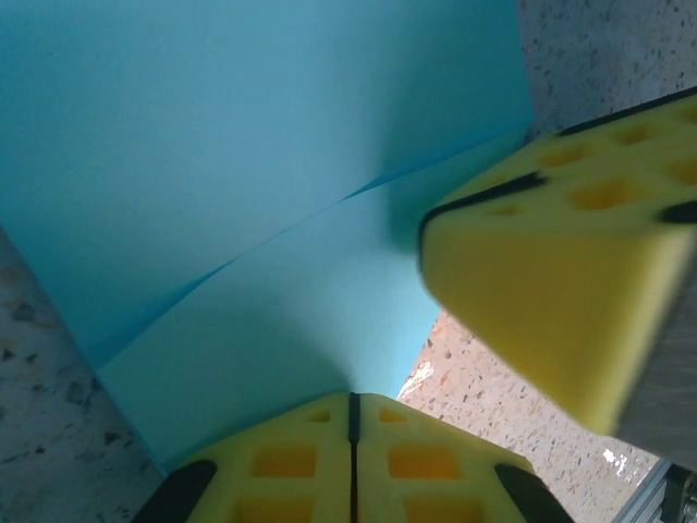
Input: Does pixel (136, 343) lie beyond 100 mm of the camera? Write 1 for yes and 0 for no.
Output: 0
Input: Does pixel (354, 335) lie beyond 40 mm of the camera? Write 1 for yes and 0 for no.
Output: 1
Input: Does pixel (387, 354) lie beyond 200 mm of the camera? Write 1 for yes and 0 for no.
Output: 0
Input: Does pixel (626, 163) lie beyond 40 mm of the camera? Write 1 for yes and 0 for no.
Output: 1
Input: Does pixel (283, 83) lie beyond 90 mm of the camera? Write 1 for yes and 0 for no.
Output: 0
